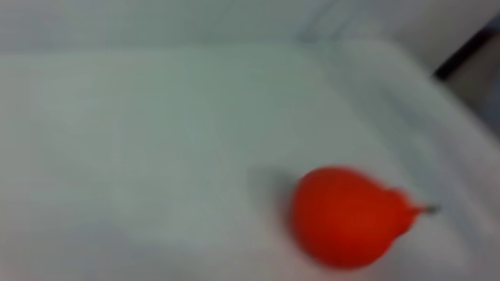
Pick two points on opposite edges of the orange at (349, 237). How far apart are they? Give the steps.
Real span ≈ 7.6 cm
Edge pixels: (335, 269), (375, 180)
Span in pixels = sqrt((375 - 335)^2 + (269 - 180)^2) = 98 px
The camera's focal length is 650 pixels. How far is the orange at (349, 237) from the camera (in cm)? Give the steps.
Depth = focal length * real span / span in pixels = 650 * 7.6 / 98 = 50.4 cm
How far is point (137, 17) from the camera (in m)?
0.563
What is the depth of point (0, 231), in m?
0.380
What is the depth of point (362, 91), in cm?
79.7
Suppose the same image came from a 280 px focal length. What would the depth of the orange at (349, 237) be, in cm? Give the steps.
Depth = focal length * real span / span in pixels = 280 * 7.6 / 98 = 21.7 cm
